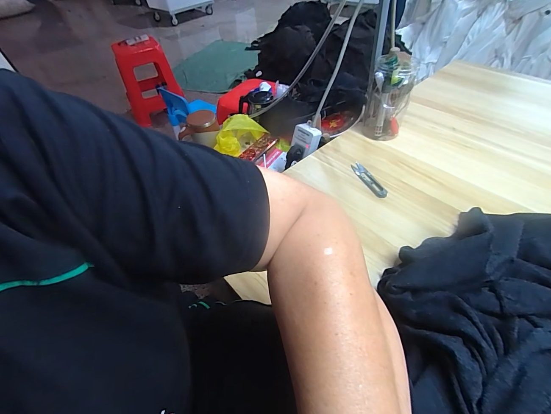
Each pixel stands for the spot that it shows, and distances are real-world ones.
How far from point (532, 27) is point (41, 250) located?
2.335 metres

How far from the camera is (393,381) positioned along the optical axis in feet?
0.509

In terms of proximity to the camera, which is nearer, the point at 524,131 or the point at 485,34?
the point at 524,131

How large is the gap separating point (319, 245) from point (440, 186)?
16.19 inches

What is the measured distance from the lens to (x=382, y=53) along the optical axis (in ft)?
1.774

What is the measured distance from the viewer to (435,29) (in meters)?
1.861

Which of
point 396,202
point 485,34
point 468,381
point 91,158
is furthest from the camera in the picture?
point 485,34

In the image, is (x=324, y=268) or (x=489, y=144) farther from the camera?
(x=489, y=144)

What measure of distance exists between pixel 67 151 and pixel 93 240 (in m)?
0.046

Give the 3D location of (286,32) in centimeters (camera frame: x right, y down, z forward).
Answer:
(9.1, -141.7, 214.6)

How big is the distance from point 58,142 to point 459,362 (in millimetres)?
338

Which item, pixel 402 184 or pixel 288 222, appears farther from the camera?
pixel 402 184

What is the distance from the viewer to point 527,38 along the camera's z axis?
4.987 feet

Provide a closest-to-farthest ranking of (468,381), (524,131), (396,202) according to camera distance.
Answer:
(468,381) < (396,202) < (524,131)

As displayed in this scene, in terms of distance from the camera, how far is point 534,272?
0.332m

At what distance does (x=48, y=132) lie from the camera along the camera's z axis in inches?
4.83

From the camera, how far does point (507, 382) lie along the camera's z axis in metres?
0.224

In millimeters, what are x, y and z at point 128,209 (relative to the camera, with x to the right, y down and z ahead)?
(-81, 1, 145)

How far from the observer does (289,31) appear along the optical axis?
6.972 feet

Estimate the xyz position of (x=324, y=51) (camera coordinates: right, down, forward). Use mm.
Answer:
(291, -934, 1589)

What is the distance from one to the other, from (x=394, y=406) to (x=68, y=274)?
18.4cm

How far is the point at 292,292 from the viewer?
0.185 m
